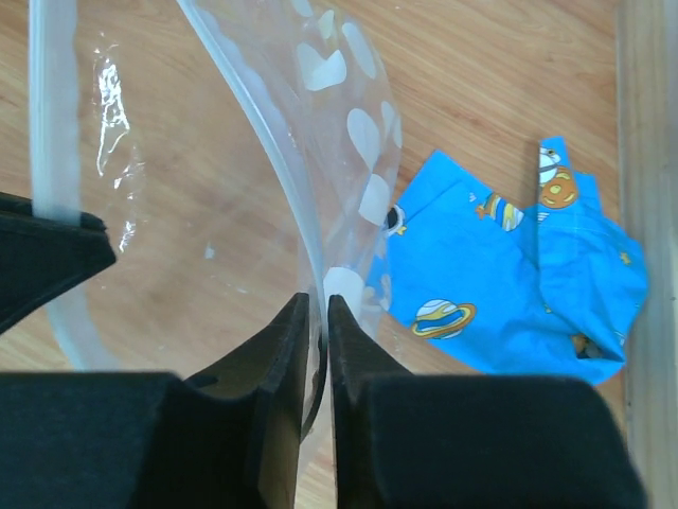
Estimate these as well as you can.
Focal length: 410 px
closest to lens, the spot at pixel [291, 409] or the spot at pixel [255, 151]: the spot at pixel [291, 409]
depth of the spot at pixel [512, 333]: 33.2 cm
distance camera to the spot at pixel [315, 481]: 33.3 cm
straight-line distance the spot at pixel [470, 22] to the spot at pixel [247, 301]: 32.2 cm
